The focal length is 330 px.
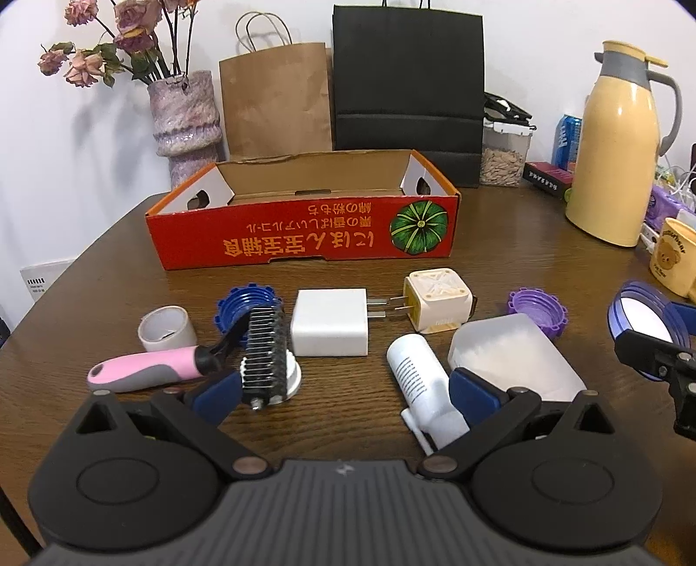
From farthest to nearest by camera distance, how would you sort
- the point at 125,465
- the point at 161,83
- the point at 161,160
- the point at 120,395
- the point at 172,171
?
1. the point at 161,160
2. the point at 172,171
3. the point at 161,83
4. the point at 120,395
5. the point at 125,465

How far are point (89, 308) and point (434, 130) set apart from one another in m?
0.558

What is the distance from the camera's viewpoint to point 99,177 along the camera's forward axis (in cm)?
60.2

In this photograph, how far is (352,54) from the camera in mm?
415

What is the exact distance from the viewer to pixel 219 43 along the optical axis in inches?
18.20

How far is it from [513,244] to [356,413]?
291mm

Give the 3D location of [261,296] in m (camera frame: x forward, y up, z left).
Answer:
(0.244, -0.004, 0.065)

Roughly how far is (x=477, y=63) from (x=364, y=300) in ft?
1.526

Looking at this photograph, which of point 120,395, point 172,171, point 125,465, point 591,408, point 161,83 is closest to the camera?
point 125,465

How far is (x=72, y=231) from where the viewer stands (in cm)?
67.7

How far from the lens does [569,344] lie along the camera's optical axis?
0.721 feet

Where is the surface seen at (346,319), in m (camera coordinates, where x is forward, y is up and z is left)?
(0.214, -0.019, -0.001)

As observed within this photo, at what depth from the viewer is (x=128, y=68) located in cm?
36.7

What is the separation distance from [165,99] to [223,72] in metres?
0.127

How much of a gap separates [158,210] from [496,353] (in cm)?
35.2

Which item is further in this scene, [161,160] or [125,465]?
[161,160]

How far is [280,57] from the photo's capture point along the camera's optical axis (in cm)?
45.2

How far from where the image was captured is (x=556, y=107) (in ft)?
1.738

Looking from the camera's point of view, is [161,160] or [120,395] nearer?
[120,395]

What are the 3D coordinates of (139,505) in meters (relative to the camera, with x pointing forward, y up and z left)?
(0.039, -0.038, 0.037)

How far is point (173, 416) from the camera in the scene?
73mm

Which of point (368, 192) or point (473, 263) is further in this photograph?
point (368, 192)

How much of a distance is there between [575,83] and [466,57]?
0.349 meters
